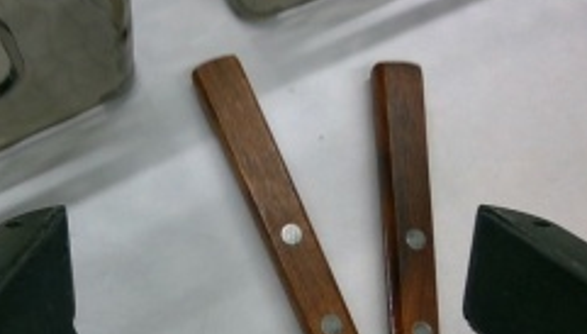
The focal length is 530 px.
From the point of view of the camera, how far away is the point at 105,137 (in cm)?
15.7

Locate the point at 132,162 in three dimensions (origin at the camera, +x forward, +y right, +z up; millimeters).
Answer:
(157, -49, 2)

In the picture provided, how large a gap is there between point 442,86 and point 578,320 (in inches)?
4.98

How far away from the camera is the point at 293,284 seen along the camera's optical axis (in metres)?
0.14

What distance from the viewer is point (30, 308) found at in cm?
7.2

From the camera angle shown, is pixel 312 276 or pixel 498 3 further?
pixel 498 3

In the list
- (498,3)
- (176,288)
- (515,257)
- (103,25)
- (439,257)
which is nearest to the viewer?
(515,257)

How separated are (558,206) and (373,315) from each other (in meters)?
0.08

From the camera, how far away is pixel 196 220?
15.5 centimetres

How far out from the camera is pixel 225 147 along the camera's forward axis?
0.16 meters

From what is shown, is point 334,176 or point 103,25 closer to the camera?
point 103,25

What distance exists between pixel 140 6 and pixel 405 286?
4.89 inches

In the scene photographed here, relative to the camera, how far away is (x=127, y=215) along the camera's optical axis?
15.0cm

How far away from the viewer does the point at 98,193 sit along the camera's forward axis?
15.1cm

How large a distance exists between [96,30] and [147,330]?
8.0cm

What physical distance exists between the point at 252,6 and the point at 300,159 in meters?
0.05

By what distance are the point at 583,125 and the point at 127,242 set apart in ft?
0.54

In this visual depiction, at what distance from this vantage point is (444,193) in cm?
17.8

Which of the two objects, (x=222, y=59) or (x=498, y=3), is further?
(x=498, y=3)

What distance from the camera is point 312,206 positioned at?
16.5 centimetres

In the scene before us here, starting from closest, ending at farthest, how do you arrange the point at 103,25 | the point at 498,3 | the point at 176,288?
the point at 103,25, the point at 176,288, the point at 498,3

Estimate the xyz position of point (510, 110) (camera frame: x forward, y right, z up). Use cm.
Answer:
(19.6, 7.5, 1.9)

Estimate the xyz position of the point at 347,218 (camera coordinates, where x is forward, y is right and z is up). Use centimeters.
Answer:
(16.6, 1.6, -1.6)
